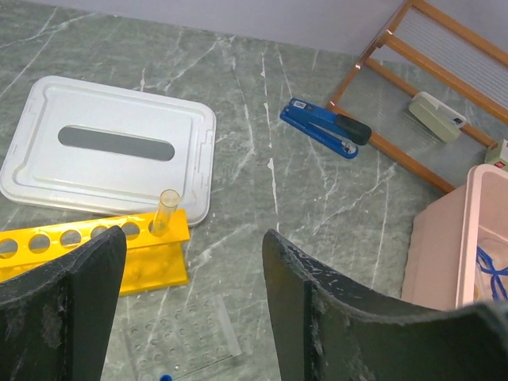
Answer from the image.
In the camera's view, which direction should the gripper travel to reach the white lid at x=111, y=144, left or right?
left
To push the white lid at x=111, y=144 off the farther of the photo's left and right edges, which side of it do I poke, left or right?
left
